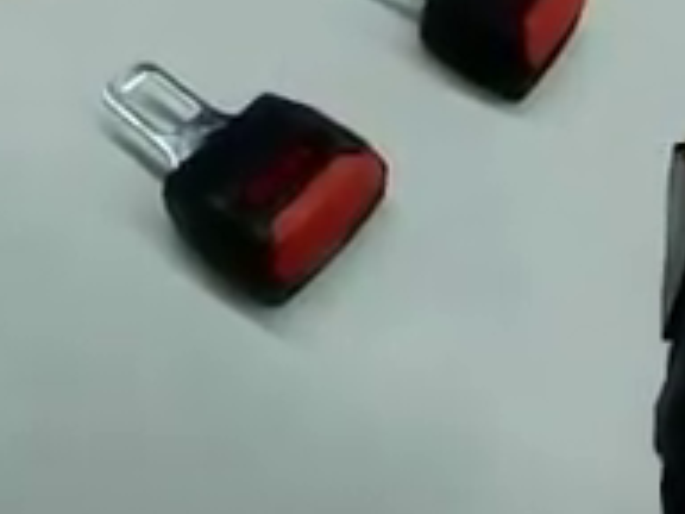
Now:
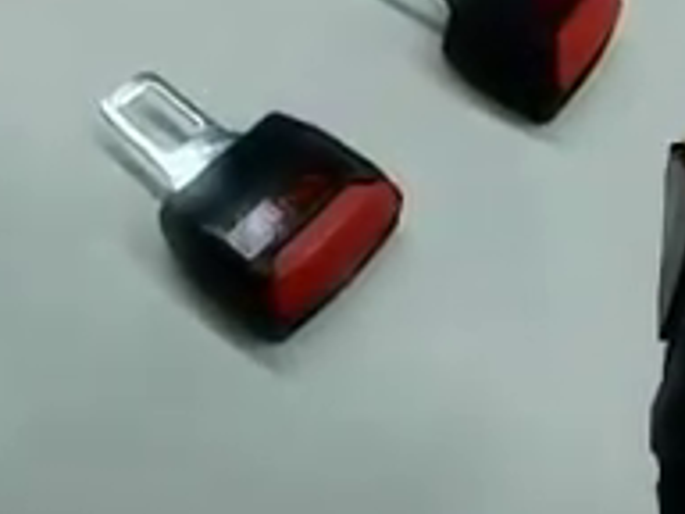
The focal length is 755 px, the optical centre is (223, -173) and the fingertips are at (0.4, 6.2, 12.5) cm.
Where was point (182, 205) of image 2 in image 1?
[182, 182]
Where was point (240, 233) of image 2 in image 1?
[239, 204]
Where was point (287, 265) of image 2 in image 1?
[283, 232]
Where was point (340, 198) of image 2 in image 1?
[330, 168]
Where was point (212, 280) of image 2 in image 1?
[212, 249]
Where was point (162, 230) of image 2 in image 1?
[164, 206]
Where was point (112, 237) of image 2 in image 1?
[114, 215]
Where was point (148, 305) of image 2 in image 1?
[149, 276]
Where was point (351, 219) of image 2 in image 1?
[341, 187]
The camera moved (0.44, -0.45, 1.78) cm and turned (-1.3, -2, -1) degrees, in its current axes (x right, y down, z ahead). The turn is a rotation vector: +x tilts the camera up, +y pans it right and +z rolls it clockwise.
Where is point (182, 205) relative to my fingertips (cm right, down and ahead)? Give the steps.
In image 1: (182, 182)
Lens distortion: too large to triangulate
Depth by eye ≈ 17.9 cm
Right of the camera ≈ -1.1 cm
Down from the camera ≈ 9.9 cm
Offset = (right, down, depth) - fingertips = (-1.1, 9.9, 17.9) - (0.4, 6.2, 12.5) = (-1.5, 3.7, 5.4) cm
Between the fingers? no
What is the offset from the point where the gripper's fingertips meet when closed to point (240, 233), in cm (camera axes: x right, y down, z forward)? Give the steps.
In image 1: (239, 204)
Lens distortion: too large to triangulate
Depth by eye ≈ 16.8 cm
Right of the camera ≈ 0.4 cm
Down from the camera ≈ 10.1 cm
Offset = (right, down, depth) - fingertips = (0.4, 10.1, 16.8) - (0.4, 6.2, 12.5) = (0.0, 3.9, 4.3) cm
Between the fingers? no
